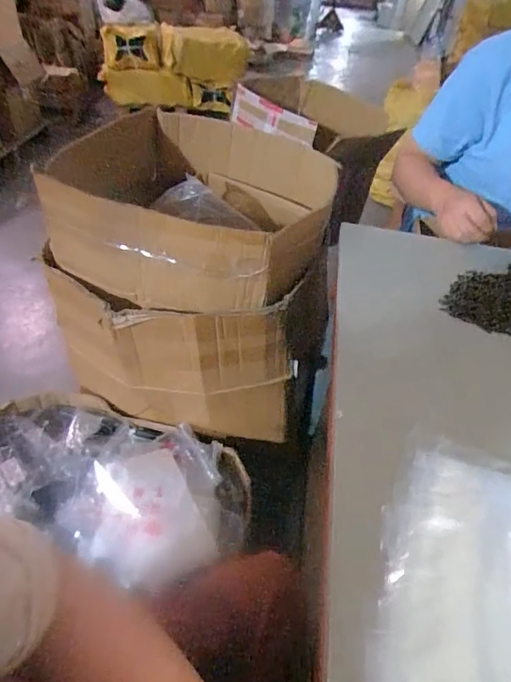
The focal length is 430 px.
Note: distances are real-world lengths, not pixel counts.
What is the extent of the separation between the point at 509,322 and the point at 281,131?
689 mm

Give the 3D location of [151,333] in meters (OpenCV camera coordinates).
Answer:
(-0.178, -0.013, 0.735)

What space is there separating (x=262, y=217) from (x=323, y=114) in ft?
1.692

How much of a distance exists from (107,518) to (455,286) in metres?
0.690

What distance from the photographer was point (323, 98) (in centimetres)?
118.4

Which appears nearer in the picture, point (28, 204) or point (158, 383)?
point (158, 383)

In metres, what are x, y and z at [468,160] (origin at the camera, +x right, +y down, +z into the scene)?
(0.445, -0.376, 0.892)

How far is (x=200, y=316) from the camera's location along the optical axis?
708 millimetres

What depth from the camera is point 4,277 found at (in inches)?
84.54

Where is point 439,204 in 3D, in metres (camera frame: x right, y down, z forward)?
(0.352, -0.261, 0.817)

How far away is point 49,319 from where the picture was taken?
1.794 m

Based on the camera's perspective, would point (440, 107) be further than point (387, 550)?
Yes

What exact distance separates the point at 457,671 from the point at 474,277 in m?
0.535

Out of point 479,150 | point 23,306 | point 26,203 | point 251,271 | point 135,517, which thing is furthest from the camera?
point 26,203

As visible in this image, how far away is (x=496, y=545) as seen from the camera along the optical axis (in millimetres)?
343

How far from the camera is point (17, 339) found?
1741 mm

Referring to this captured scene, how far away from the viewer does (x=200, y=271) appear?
66.9 centimetres

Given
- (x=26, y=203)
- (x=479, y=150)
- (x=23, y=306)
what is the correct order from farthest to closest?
(x=26, y=203) → (x=23, y=306) → (x=479, y=150)

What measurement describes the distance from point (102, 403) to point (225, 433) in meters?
0.296

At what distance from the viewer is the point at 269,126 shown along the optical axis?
101.8 cm

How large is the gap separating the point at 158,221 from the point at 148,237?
35mm

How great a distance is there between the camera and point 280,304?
72.9cm

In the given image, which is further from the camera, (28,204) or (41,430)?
(28,204)
